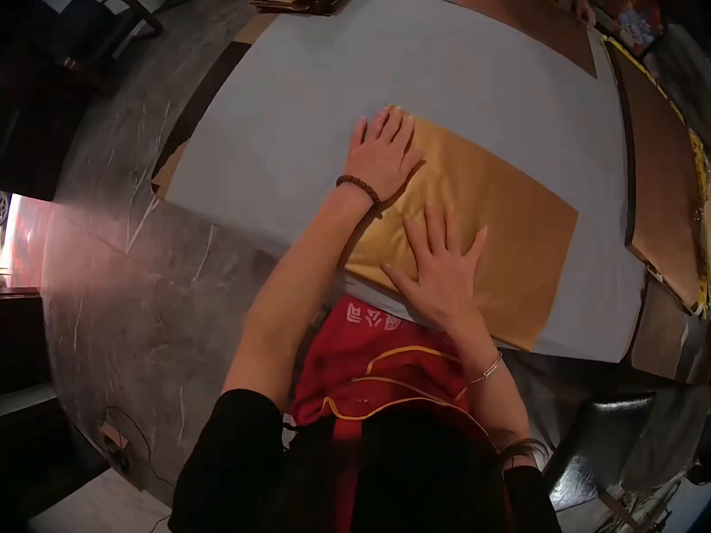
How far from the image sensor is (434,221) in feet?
1.13

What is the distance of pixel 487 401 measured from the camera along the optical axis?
271 millimetres

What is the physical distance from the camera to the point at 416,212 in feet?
1.14

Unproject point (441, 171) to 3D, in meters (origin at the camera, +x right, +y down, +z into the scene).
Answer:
(0.119, -0.133, 0.349)

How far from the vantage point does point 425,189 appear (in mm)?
350

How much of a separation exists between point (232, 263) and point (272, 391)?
0.75 m

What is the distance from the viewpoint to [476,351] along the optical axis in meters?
0.29

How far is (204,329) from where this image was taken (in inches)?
35.48

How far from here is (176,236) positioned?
3.007ft

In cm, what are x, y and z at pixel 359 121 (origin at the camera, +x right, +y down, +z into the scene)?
(0.5, -20.6, 34.9)

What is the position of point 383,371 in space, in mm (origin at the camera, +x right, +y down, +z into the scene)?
(46, 174, 429)

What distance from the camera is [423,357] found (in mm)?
438

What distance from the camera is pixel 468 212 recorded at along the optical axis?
0.34 meters
